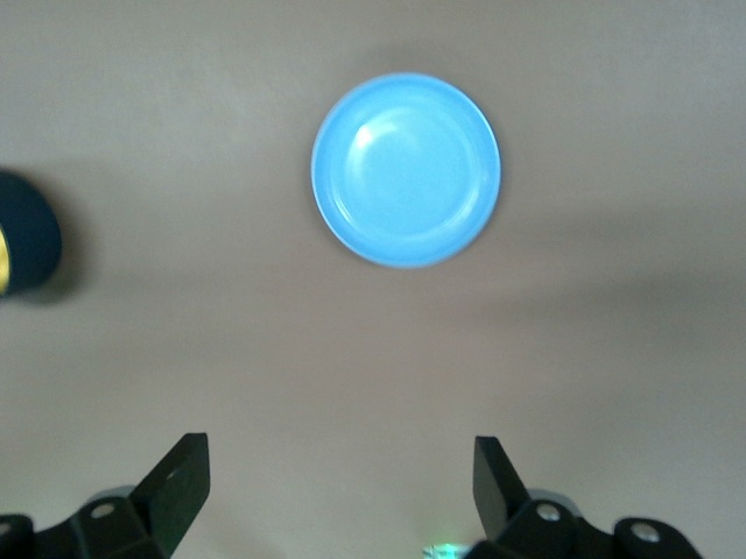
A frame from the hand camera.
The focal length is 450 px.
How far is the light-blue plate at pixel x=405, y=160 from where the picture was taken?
19.4 in
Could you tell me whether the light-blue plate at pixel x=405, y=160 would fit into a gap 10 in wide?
yes
